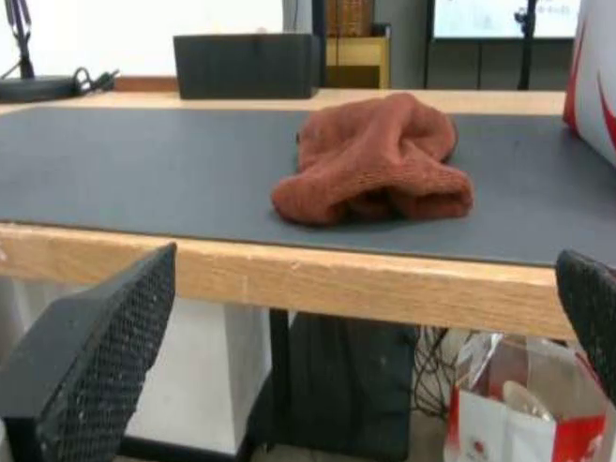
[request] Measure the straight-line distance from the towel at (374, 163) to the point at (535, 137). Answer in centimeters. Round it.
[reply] 28 cm.
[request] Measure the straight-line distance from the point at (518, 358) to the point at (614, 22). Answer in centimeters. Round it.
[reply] 92 cm.
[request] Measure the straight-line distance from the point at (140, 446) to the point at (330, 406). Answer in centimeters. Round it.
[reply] 53 cm.
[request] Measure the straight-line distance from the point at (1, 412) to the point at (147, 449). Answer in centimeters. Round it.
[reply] 133 cm.
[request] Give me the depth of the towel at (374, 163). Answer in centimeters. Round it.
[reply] 25 cm.
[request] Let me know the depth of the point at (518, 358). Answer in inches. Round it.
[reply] 44 in.
